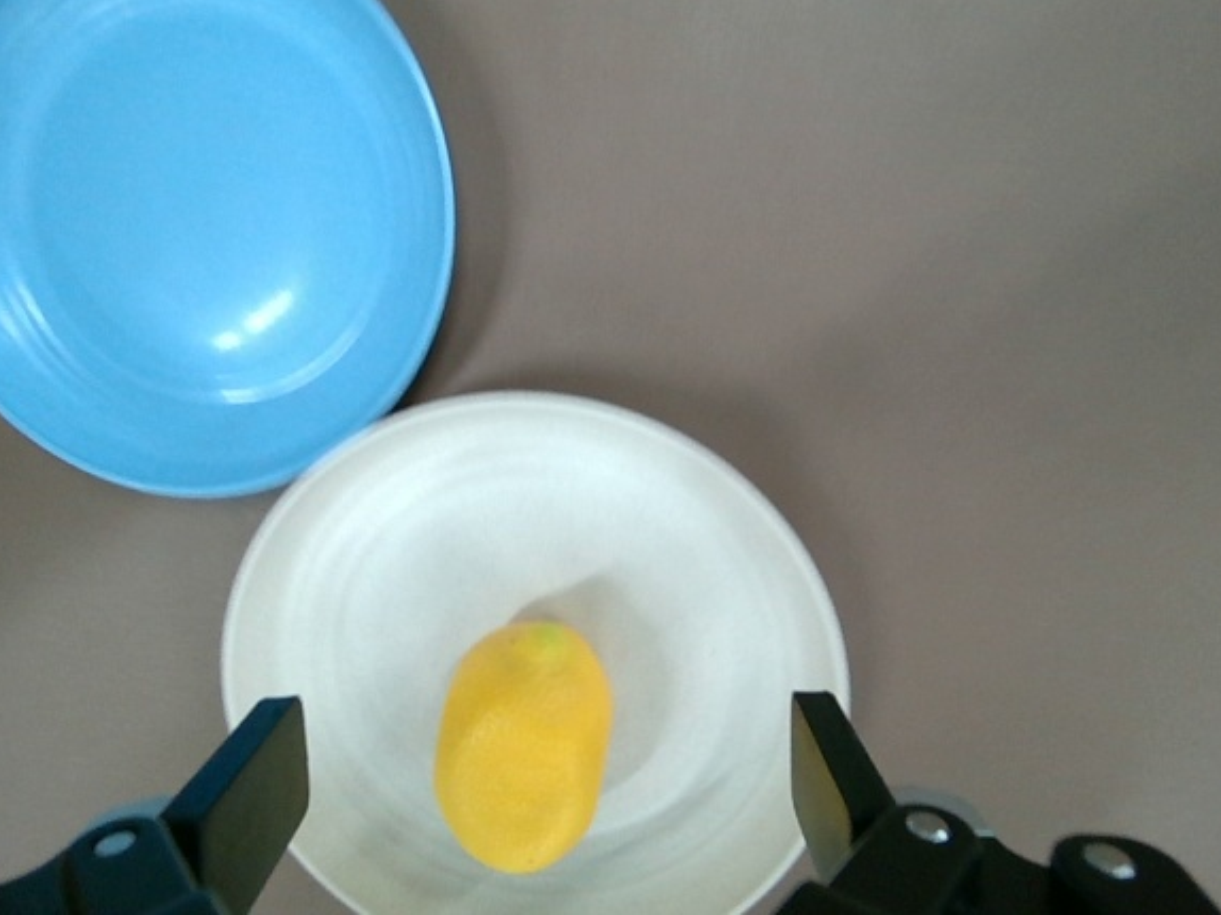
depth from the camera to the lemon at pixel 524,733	26.2 centimetres
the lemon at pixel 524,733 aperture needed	5.8 centimetres
